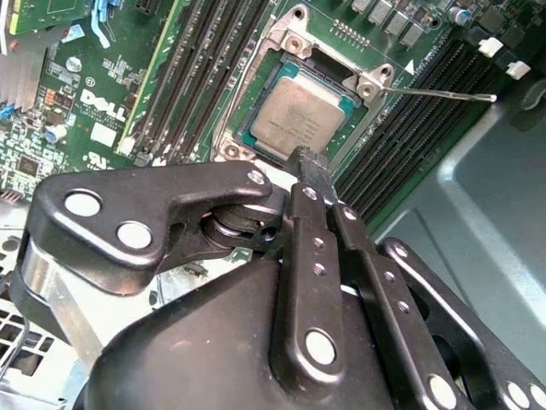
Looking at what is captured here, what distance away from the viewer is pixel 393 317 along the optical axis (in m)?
0.08

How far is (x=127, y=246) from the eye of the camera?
0.07m

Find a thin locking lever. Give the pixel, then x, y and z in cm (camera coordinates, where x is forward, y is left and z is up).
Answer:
(451, 96), at (14.9, -7.4, 4.5)

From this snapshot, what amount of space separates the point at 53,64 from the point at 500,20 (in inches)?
9.17

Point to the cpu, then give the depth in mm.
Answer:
(298, 117), 200 mm

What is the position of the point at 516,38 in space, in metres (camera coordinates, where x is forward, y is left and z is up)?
(0.179, -0.123, 0.084)

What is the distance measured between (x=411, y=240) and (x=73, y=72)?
215mm

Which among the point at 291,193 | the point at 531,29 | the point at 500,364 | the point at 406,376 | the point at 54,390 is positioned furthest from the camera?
the point at 54,390

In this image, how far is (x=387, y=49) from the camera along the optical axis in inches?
7.38

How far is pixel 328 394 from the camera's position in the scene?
6.1 centimetres

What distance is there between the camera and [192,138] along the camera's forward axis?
0.707ft

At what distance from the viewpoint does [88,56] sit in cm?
19.2

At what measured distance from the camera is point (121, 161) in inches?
8.95

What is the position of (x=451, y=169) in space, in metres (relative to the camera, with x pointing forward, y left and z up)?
(0.218, -0.108, 0.021)

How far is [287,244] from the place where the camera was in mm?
92

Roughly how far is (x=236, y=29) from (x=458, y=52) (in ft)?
0.38

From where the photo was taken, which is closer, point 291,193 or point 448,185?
point 291,193

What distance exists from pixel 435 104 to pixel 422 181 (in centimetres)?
5.1

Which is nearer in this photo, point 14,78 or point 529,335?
point 529,335
